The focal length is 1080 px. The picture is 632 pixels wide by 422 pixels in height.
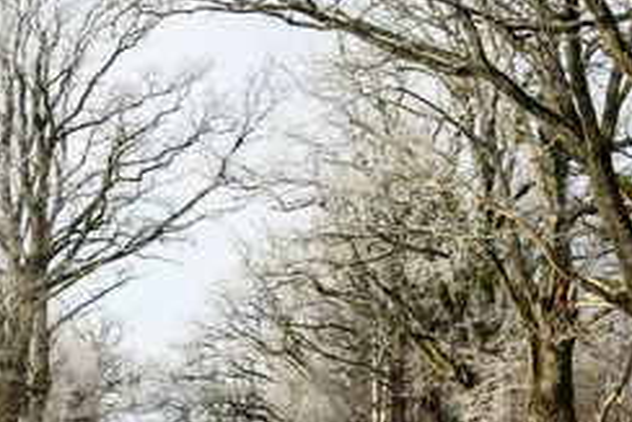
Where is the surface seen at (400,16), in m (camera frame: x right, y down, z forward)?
(1.04, -2.37, 13.42)

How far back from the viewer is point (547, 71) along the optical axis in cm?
1091

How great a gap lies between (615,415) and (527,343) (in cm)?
257

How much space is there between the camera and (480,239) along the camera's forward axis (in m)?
14.3

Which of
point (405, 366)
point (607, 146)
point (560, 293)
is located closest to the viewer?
point (607, 146)

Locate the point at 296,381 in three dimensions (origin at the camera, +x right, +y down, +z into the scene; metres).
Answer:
(-0.72, 6.39, 40.07)

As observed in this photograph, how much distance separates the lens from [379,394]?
112 ft

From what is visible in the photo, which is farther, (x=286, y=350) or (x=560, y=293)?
(x=286, y=350)

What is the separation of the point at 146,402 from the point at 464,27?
4811cm

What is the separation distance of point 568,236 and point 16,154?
44.9 ft

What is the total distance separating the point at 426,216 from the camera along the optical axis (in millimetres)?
18464

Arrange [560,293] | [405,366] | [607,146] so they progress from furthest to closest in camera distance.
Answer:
[405,366], [560,293], [607,146]

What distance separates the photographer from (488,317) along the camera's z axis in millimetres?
20409

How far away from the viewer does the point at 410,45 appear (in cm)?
1070

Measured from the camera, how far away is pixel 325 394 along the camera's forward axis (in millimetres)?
38100

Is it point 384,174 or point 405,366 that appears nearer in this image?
point 384,174

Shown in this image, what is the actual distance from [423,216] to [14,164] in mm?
9726

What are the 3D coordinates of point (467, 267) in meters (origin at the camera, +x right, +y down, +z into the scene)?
(2.88, 1.09, 20.46)

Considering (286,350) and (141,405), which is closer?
(286,350)

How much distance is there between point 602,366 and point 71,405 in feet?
99.3

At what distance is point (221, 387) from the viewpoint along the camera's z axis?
5093cm

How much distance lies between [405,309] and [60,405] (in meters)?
29.8

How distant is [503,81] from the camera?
32.9 ft
